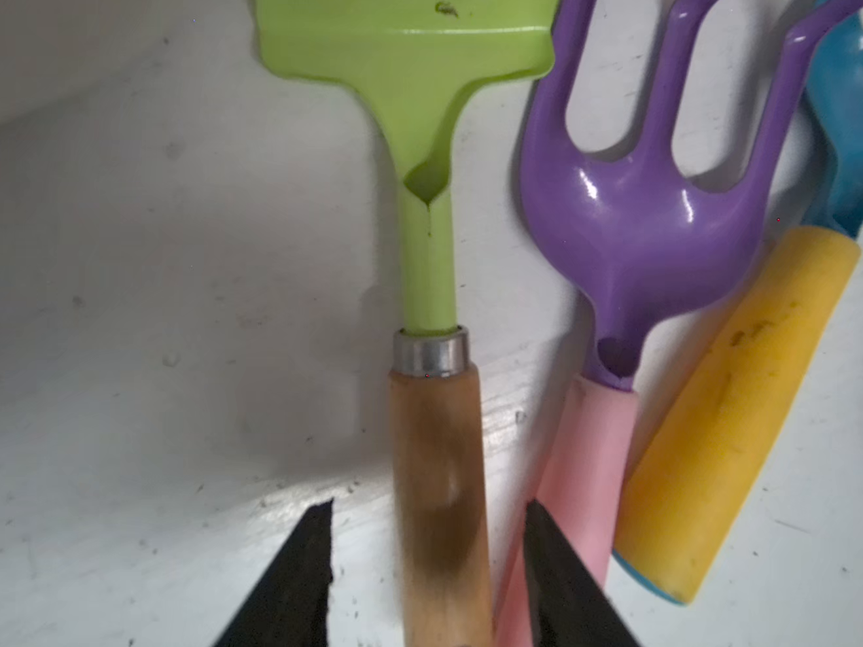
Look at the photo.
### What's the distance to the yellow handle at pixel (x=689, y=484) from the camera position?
11.4cm

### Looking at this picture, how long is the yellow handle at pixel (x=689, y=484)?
10.0cm

